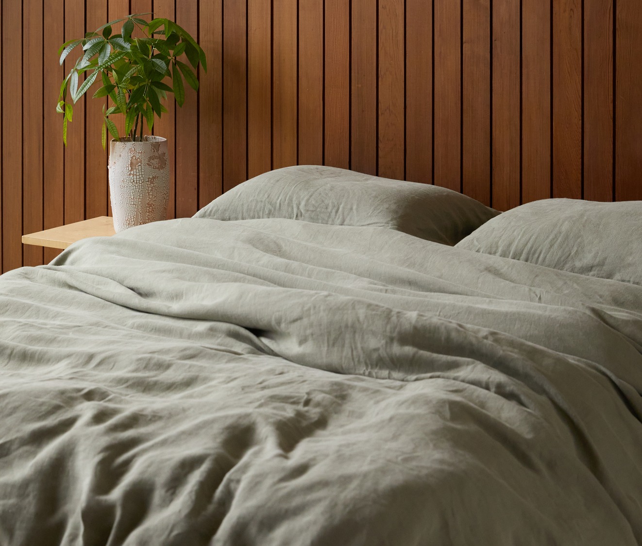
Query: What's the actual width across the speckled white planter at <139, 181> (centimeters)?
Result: 14.4 centimeters
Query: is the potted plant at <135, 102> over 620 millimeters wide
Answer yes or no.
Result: no
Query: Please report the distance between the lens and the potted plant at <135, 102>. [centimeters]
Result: 270.8 centimeters
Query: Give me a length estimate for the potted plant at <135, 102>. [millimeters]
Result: 504 millimeters
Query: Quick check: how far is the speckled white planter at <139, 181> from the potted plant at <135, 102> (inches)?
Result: 7.5 inches
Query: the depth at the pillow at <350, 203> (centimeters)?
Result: 231.1 centimeters
